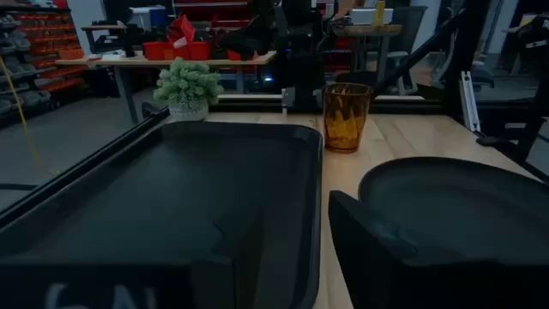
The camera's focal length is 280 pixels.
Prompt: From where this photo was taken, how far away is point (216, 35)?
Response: It's roughly 213.1 centimetres from the lens.

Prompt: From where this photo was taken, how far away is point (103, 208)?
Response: 38.9 centimetres or so.

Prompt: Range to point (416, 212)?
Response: About 35.6 centimetres.

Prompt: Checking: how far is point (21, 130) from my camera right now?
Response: About 308.3 centimetres.

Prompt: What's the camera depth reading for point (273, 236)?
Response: Roughly 33.6 centimetres.

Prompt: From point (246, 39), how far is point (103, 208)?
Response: Around 38.2 centimetres.

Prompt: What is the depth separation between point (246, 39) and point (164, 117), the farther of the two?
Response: by 17.3 centimetres

